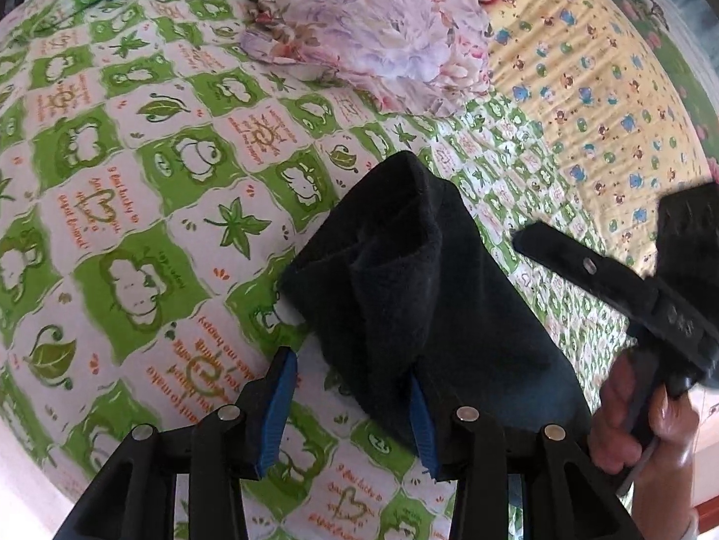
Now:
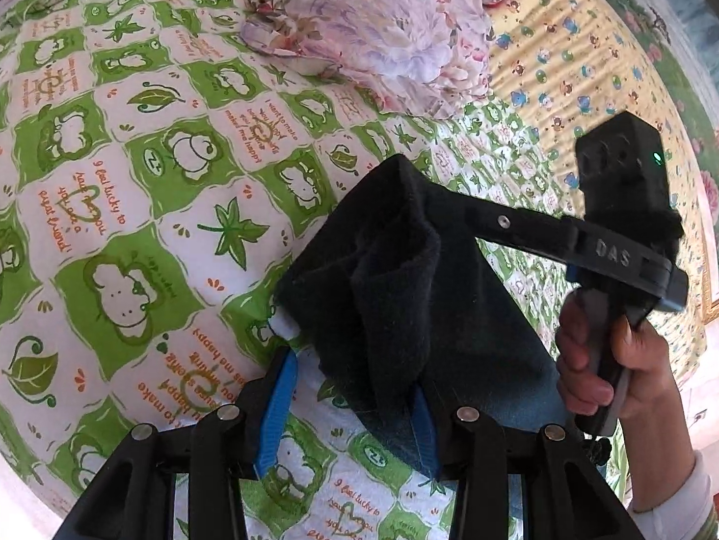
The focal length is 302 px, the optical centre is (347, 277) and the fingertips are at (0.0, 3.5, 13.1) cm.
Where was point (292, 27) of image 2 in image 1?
[290, 35]
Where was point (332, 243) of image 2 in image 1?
[333, 238]
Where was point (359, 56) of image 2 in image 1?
[356, 59]
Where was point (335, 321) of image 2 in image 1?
[334, 307]
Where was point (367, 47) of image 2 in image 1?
[364, 51]
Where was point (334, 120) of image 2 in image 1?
[333, 121]
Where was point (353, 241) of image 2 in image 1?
[354, 236]
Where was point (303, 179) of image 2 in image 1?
[303, 177]
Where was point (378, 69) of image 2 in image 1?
[376, 70]
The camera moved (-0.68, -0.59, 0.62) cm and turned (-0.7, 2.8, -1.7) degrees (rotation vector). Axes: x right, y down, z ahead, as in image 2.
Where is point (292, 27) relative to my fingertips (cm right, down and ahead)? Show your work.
In image 1: (290, 35)
Lens distortion: too large to triangulate
Estimated depth ≈ 17.8 cm
Right of the camera ≈ -4.4 cm
Down from the camera ≈ -20.1 cm
From the fingertips = (right, down, depth) - fingertips = (-4.4, -20.1, 17.8) - (0.0, 3.5, 13.1) = (-4.4, -23.6, 4.7) cm
Is that point where the fingertips would close? no
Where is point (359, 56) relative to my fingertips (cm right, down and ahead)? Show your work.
In image 1: (356, 59)
Lens distortion: too large to triangulate
Estimated depth ≈ 20.7 cm
Right of the camera ≈ 1.0 cm
Down from the camera ≈ -18.9 cm
From the fingertips = (right, down, depth) - fingertips = (1.0, -18.9, 20.7) - (0.0, 3.5, 13.1) = (1.0, -22.4, 7.6) cm
Is that point where the fingertips would close? no
